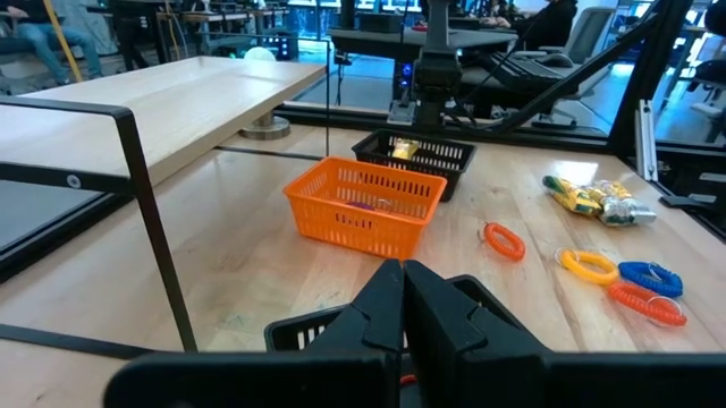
Seen from the camera, the spot at pixel x=657, y=289 lies at a depth of 35.1 cm.
Seen from the camera, the spot at pixel x=659, y=19 lies at a depth of 58.9 cm.
Seen from the camera, the spot at pixel x=376, y=42 lies at a depth of 112.8 cm.
Seen from the camera, the spot at pixel x=649, y=313 lies at a depth of 32.3 cm.
Seen from the camera, the spot at pixel x=287, y=291 lies at a depth of 33.6 cm.
Seen from the camera, the spot at pixel x=69, y=144 lies at a depth of 22.4 cm.
The distance from the camera to the spot at pixel x=50, y=377 is 25.5 cm.
A straight line from the spot at pixel x=69, y=144 to the spot at pixel x=287, y=291 would be 19.6 cm long.
